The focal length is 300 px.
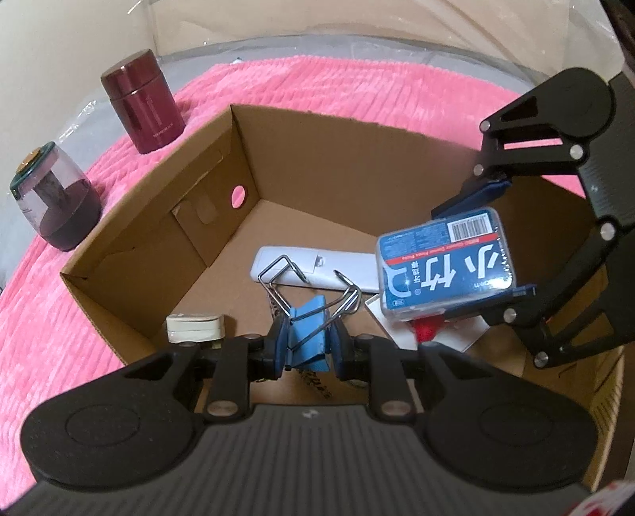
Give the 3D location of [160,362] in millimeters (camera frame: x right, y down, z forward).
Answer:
(-47, 35, 81)

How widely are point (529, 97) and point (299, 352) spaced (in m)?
0.182

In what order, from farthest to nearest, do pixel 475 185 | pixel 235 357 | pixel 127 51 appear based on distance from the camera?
pixel 127 51 > pixel 475 185 > pixel 235 357

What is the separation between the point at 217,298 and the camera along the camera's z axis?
0.908 feet

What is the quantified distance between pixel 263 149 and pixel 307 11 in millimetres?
781

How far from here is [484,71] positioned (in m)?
0.552

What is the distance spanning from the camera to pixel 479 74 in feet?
1.762

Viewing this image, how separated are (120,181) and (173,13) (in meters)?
1.007

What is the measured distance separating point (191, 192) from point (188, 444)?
0.230 m

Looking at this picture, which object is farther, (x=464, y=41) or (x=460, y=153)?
(x=464, y=41)

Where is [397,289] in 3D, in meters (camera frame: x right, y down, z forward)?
(0.052, 0.023, 0.170)

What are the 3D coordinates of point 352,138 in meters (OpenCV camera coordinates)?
(0.033, -0.087, 0.216)

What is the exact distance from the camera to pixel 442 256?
0.528 feet

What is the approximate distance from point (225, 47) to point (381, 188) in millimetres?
1014

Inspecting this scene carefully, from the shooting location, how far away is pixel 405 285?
16.8 centimetres

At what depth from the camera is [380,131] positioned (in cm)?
19.8

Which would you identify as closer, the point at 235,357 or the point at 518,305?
the point at 235,357

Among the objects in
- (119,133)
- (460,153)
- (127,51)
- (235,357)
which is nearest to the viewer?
(235,357)

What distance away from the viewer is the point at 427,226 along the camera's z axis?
0.172 m

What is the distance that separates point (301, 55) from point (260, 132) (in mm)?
498

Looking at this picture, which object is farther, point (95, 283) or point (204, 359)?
point (95, 283)

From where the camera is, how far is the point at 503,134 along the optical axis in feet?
0.427

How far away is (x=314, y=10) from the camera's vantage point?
695 millimetres
